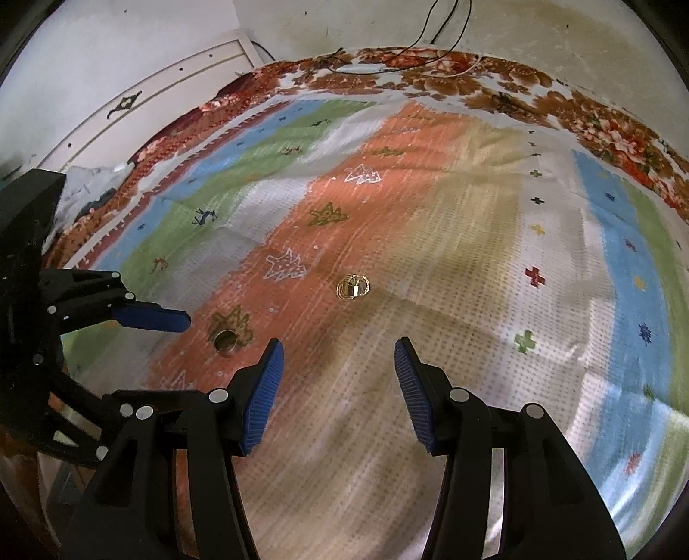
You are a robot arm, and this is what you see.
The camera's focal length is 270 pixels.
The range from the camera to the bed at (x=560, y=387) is 115 mm.
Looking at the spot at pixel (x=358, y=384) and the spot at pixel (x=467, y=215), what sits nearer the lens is the spot at pixel (x=358, y=384).
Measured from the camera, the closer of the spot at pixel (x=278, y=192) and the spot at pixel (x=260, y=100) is the spot at pixel (x=278, y=192).
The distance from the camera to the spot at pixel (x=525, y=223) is 199 mm.
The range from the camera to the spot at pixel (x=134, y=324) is 135 mm.
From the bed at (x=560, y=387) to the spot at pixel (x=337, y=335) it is 154 mm.
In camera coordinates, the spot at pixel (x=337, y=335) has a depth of 170 mm.
